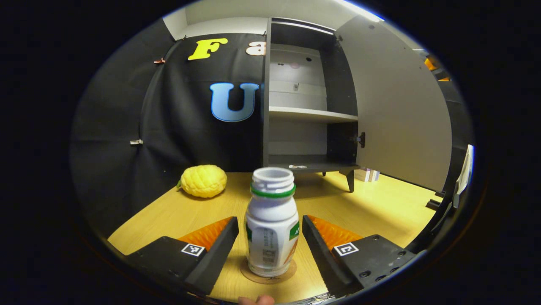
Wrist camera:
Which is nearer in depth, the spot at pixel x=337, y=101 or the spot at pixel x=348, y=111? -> The spot at pixel x=348, y=111
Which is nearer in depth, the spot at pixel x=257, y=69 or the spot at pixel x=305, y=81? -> The spot at pixel x=305, y=81
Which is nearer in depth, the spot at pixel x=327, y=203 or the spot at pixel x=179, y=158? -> The spot at pixel x=327, y=203
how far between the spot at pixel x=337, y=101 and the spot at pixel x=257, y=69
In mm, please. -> ~606 millimeters
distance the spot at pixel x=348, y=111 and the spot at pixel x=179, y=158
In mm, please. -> ~994 millimeters
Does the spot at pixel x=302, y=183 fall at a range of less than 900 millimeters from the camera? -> Yes
